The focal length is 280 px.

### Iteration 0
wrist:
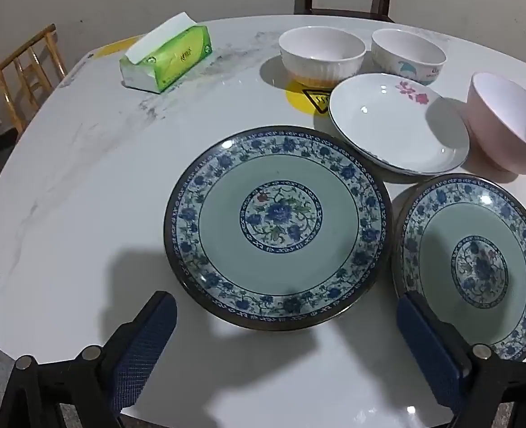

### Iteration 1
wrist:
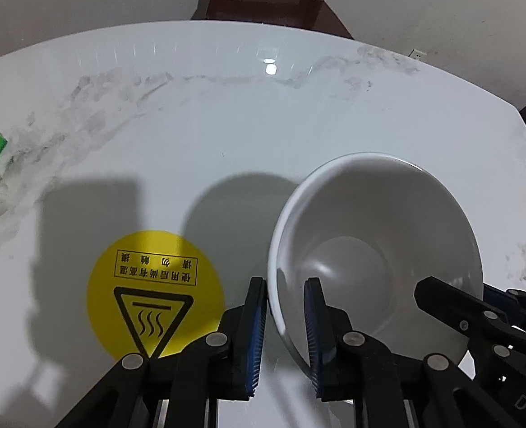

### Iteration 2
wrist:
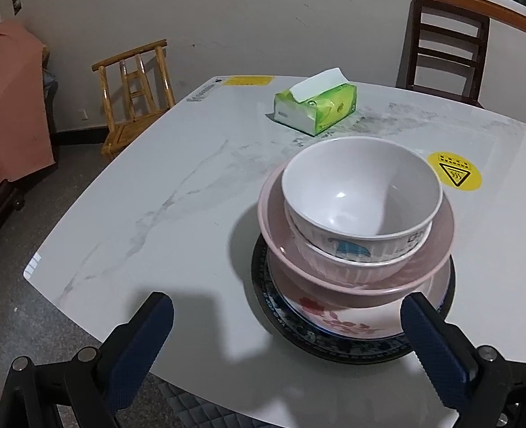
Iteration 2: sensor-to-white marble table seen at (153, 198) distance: 0.389 meters
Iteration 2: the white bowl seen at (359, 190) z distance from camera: 0.236 meters
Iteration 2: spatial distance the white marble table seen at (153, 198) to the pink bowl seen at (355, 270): 0.318 meters
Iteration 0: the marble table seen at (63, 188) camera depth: 0.307 meters
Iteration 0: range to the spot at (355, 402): 0.167 meters
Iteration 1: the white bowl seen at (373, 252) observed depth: 0.165 meters
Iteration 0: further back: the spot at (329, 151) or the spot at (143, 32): The spot at (143, 32)
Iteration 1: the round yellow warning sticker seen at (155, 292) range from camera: 0.171 meters
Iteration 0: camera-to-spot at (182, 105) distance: 0.356 meters
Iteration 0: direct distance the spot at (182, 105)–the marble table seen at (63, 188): 0.204 meters
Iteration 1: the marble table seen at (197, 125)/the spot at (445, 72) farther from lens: The spot at (445, 72)
